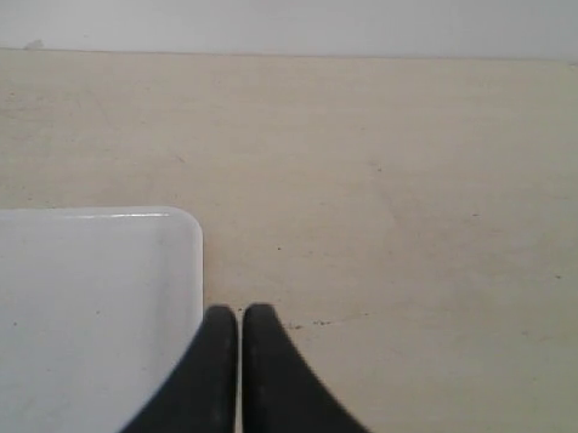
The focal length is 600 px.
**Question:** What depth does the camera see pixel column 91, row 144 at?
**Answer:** 49.3 centimetres.

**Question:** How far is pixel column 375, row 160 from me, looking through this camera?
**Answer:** 49.7 centimetres.

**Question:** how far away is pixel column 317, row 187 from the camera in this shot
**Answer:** 46.4 centimetres.

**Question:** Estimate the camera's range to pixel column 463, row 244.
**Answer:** 42.2 centimetres.

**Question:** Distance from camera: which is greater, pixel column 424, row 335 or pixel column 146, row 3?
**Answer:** Pixel column 146, row 3.

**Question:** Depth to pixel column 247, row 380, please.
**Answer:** 9.3 centimetres.

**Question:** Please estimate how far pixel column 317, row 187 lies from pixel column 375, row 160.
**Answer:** 6.4 centimetres.

